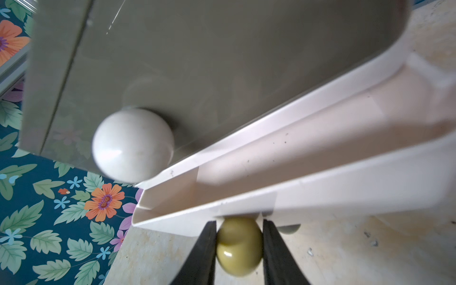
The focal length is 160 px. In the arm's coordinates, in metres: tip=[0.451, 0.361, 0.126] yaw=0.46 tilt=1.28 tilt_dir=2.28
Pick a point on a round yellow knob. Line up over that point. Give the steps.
Round yellow knob: pixel (239, 257)
Spot straight below the gripper: (236, 229)
Error right in the image ~ 0.008 m
Error up in the image ~ -0.014 m
Image right, in the arm's axes = (cos(yaw), sin(yaw)) = (cos(0.46), sin(0.46)) = (0.896, 0.444)
Image up, in the arm's axes = (-sin(yaw), cos(yaw)) = (-0.444, 0.896)
Move = error right * image right + error up * image up = 0.008 * (0.896, 0.444) + (-0.014) * (-0.444, 0.896) = (0.013, -0.009) m
Goal = tip + move = (0.451, 0.361) + (0.013, -0.009) = (0.464, 0.352) m
Length of the move = sqrt(0.013**2 + (-0.009)**2) = 0.016 m
Lined up already (within 0.02 m)? 0.016 < 0.02, so yes
